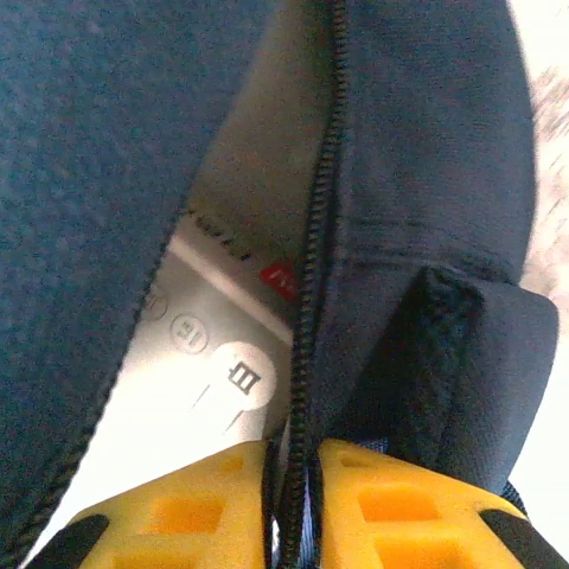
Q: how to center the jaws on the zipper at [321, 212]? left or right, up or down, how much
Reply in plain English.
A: Needs 0.2 inches right and 1.8 inches up to point at the zipper at [321, 212].
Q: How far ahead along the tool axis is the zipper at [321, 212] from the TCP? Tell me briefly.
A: 0.9 inches forward.
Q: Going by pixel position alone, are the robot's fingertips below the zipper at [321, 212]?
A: Yes.
